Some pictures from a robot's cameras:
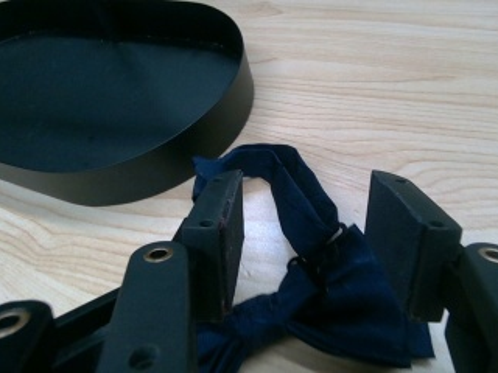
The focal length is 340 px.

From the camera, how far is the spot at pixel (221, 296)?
75 mm
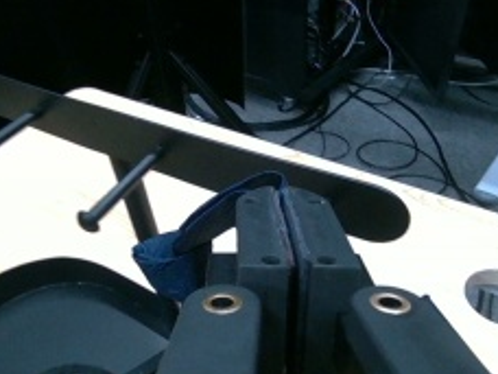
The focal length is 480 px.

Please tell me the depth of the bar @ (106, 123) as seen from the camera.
186 mm
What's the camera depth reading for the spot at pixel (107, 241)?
409 mm
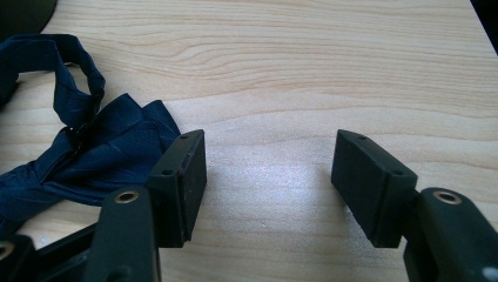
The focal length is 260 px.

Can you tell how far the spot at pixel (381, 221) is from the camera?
70 mm
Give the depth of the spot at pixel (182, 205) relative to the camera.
70 mm
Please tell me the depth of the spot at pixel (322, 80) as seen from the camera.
138 mm
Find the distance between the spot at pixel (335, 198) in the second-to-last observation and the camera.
150 mm
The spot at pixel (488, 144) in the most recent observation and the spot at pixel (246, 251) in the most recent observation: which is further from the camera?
the spot at pixel (488, 144) in the most recent observation
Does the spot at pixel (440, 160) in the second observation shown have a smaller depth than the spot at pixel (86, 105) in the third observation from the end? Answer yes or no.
no
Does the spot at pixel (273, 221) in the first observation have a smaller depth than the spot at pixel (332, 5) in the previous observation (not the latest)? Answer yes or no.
yes
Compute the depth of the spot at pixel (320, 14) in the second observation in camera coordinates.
1678 mm
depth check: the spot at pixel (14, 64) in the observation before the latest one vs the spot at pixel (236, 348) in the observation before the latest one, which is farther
the spot at pixel (14, 64) in the observation before the latest one
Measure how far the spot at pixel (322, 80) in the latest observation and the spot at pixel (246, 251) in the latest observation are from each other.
94 mm
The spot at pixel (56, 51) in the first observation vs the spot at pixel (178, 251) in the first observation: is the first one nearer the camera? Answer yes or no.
no
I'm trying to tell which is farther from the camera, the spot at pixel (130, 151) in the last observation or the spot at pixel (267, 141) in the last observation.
the spot at pixel (267, 141) in the last observation
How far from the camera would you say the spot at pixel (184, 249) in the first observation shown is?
71 mm
